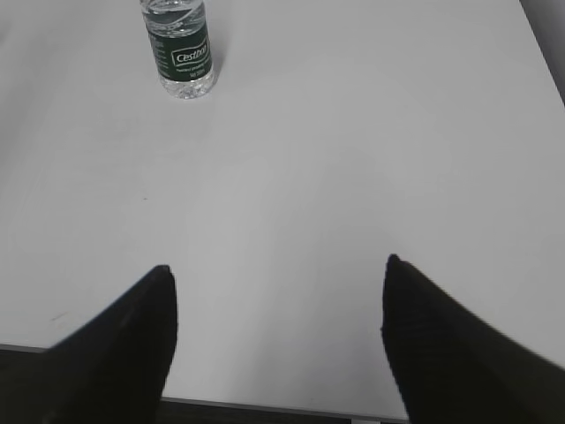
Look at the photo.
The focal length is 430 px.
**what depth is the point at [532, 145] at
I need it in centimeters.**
45 centimeters

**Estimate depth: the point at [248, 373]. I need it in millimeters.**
318 millimeters

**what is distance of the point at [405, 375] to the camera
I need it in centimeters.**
10 centimeters

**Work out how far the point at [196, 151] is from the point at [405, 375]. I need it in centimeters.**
37 centimeters

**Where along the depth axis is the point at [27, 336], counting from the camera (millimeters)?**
331 millimeters

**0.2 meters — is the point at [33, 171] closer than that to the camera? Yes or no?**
no

